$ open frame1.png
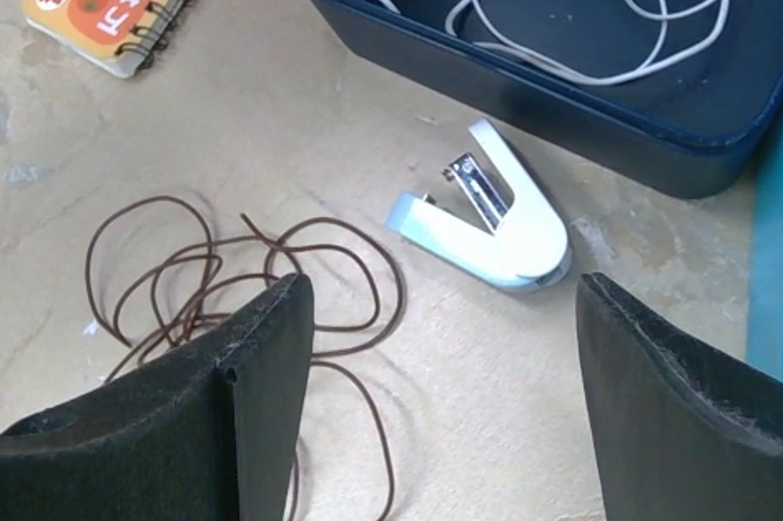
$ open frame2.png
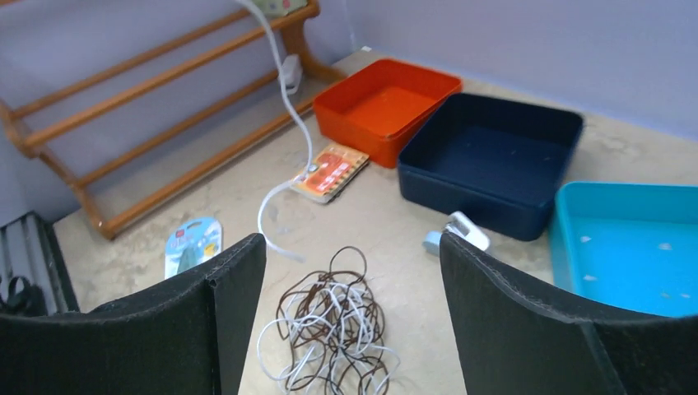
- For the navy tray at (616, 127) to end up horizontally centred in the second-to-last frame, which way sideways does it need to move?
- Left
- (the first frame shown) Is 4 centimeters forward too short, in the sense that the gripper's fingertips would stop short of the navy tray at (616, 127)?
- Yes
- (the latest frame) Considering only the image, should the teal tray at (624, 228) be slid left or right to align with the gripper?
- Left
